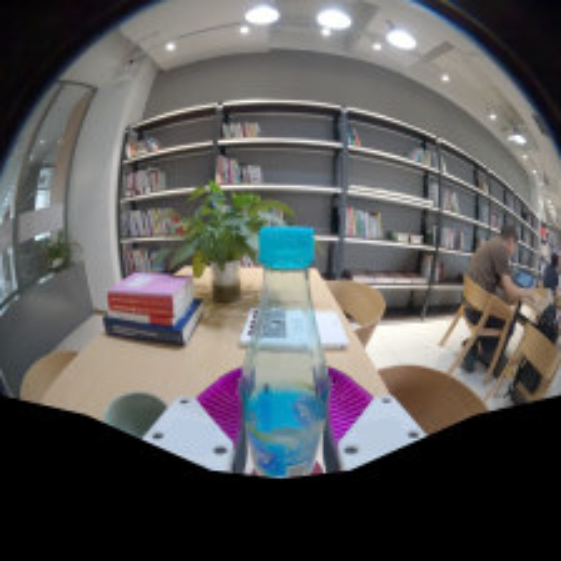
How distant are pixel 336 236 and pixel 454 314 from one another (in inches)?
76.16

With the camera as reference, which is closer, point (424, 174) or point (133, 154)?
point (133, 154)

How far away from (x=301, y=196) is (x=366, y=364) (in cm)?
182.0

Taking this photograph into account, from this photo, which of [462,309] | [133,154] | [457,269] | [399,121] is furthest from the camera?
[457,269]

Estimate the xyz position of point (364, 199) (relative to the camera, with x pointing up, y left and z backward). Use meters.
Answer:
(0.782, -0.803, -1.918)

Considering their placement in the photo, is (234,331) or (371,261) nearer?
(234,331)

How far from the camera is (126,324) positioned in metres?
0.414

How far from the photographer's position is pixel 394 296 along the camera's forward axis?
7.487ft

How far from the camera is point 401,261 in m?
2.139

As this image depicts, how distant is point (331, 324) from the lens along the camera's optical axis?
519 mm

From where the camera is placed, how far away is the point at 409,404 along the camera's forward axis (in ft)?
1.249

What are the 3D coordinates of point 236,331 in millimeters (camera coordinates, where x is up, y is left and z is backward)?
(-125, 108, -510)

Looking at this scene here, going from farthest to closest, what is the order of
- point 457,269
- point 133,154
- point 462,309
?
1. point 457,269
2. point 133,154
3. point 462,309

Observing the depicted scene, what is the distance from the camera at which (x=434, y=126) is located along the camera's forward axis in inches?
63.13

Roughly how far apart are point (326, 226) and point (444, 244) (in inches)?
52.29

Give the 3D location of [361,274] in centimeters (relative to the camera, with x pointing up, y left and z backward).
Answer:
(5.3, -76.9, -200.3)

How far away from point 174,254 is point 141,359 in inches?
76.75

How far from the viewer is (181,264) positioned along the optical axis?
2122mm

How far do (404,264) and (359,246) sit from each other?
60.8cm

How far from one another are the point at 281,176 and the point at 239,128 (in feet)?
2.024

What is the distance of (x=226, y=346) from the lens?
1.472ft

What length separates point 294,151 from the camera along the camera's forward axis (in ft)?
5.935

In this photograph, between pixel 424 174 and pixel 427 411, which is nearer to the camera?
pixel 427 411
